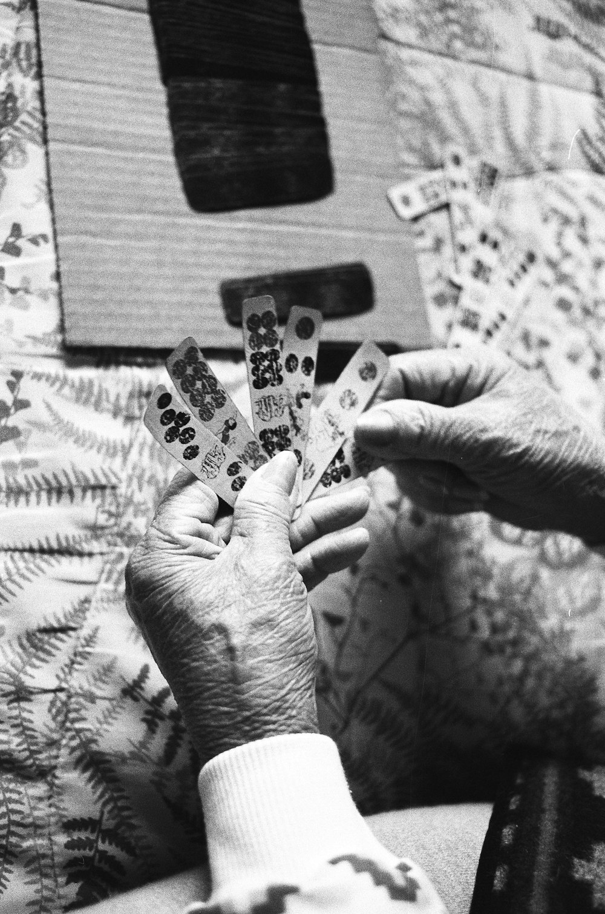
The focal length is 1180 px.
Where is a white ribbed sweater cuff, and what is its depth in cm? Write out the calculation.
Location: (279, 811)
Endpoints: (204, 813), (356, 808)
Span in pixels = sqrt((356 - 204)**2 + (813 - 808)**2) = 152 px
Real span ~ 6.8 cm
Depth = focal length * real span / span in pixels = 1180 * 6.8 / 152 = 52.8 cm
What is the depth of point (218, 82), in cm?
78.0
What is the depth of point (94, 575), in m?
0.679
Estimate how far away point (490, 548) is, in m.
0.779
